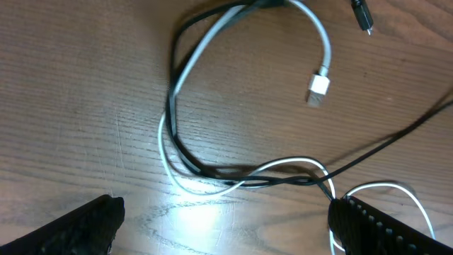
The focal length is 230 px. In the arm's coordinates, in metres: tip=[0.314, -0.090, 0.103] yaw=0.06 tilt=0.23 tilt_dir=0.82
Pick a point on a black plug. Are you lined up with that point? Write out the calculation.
Black plug: at (364, 22)
Spot straight below the gripper: (205, 128)
Gap right in the image ~ 0.133 m
Gap up in the image ~ 0.089 m
Image right, in the arm's axes = (cos(yaw), sin(yaw)) = (cos(0.06), sin(0.06)) = (0.998, 0.060)
Image up, in the arm's axes = (-sin(yaw), cos(yaw)) = (-0.060, 0.998)
Move = gap right * image right + gap up * image up = 0.133 * (0.998, 0.060) + 0.089 * (-0.060, 0.998) = (0.127, 0.097) m
New position = tip + move = (0.314, -0.090) + (0.127, 0.097) = (0.441, 0.007) m
Length of the move = sqrt(0.127**2 + 0.097**2) = 0.160 m
Lined up (within 0.02 m)? 0.160 >= 0.02, so no
